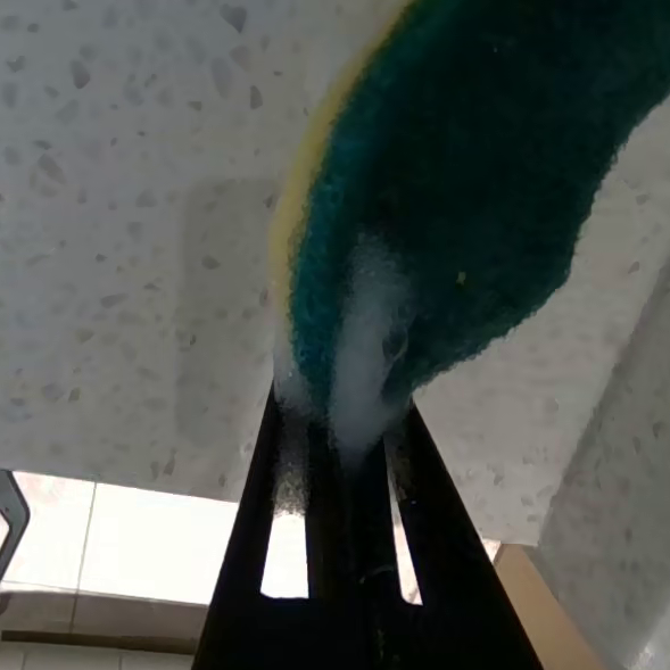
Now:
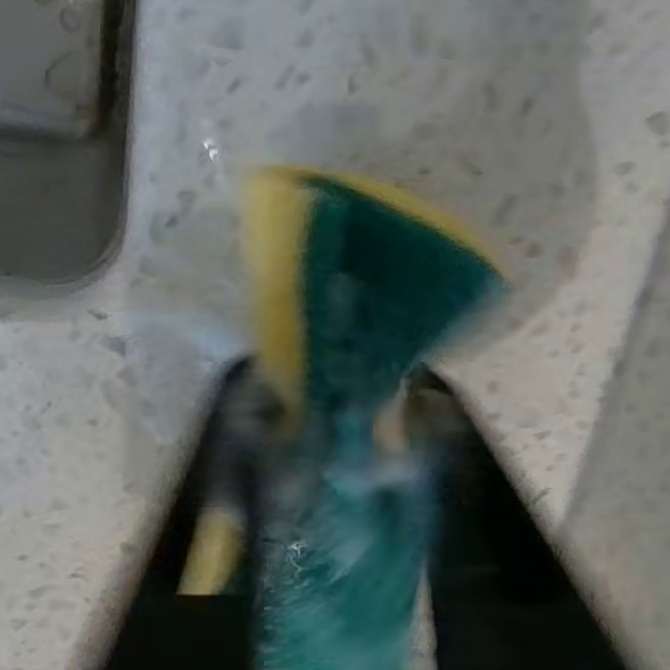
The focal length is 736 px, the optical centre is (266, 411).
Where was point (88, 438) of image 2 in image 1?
[188, 124]
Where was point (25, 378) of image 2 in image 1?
[134, 40]
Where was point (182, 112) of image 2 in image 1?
out of view
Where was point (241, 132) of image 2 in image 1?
out of view
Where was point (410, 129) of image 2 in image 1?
out of view
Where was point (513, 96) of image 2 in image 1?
out of view
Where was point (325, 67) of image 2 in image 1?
out of view
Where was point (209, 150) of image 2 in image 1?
out of view
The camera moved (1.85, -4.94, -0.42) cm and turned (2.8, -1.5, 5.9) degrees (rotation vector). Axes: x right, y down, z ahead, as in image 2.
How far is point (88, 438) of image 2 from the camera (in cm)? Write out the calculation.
Same point in image 1: (188, 124)
Lens distortion: small
Without the rotation = (188, 124) rotated by (-2.8, 1.5, -5.9) degrees = (182, 174)
Shift in y = 174 − 438 = -264 px
Pixels from centre = 174 − 411 = -237 px
Depth = (focal length × move down − pixels from centre × move ahead) ÷ shift = (736 × (-4.94) − (-237) × (-0.42)) ÷ (-264) = (-3635.84 − 99.54) ÷ (-264) = -3735.38 ÷ (-264) = 14.1 cm
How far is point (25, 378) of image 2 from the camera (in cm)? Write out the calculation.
Same point in image 1: (134, 40)
Lens distortion: small
Without the rotation = (134, 40) rotated by (-2.8, 1.5, -5.9) degrees = (122, 100)
Shift in y = 100 − 378 = -278 px
Pixels from centre = 100 − 411 = -311 px
Depth = (focal length × move down − pixels from centre × move ahead) ÷ shift = (736 × (-4.94) − (-311) × (-0.42)) ÷ (-278) = (-3635.84 − 130.62) ÷ (-278) = -3766.46 ÷ (-278) = 13.5 cm
